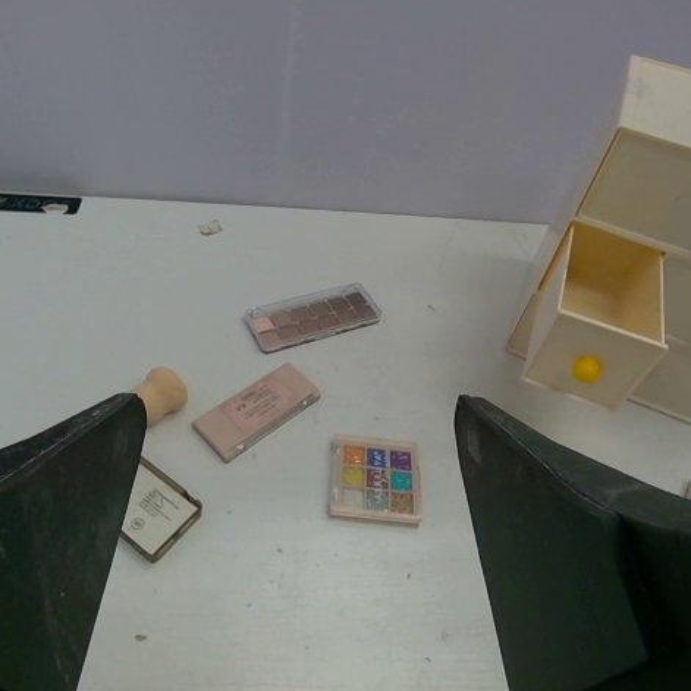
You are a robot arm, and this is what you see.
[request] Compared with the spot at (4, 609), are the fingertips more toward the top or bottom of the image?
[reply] Top
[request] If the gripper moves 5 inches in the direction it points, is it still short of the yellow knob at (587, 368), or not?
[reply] Yes
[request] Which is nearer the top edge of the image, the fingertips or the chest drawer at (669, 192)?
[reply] The chest drawer at (669, 192)
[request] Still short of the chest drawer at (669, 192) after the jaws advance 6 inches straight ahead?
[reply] Yes
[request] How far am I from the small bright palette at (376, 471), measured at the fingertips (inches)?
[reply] 12.9
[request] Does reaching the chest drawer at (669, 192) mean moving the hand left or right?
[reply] right
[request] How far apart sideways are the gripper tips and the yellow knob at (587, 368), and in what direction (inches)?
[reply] right 7.7
